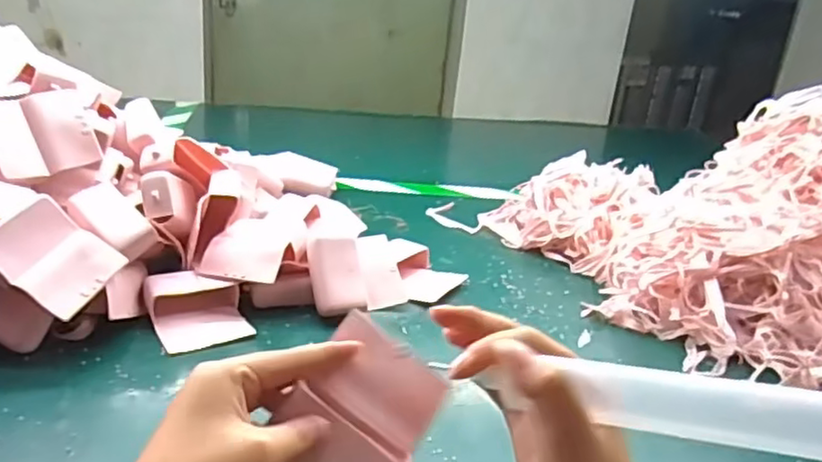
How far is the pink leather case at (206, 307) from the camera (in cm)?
54.2
